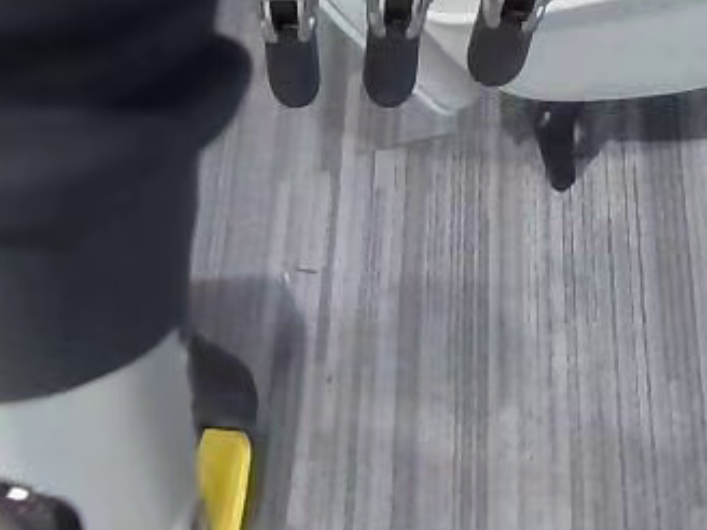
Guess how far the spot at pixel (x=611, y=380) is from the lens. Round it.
Roughly 58 centimeters.

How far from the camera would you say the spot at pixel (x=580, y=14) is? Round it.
Roughly 31 centimeters.

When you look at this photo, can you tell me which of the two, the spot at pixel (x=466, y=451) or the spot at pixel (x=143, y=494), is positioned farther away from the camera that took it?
The spot at pixel (x=466, y=451).

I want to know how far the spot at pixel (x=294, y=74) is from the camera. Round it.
Roughly 15 centimeters.

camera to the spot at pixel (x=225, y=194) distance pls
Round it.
Roughly 92 centimeters.

